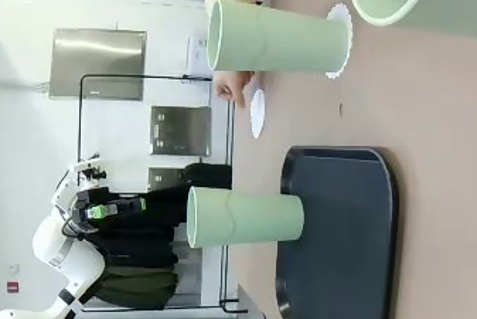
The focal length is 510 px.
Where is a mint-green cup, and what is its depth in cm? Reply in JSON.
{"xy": [222, 217], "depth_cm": 68.8}
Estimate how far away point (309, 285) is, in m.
0.714
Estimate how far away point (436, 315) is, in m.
0.418
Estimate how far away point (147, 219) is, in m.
4.124
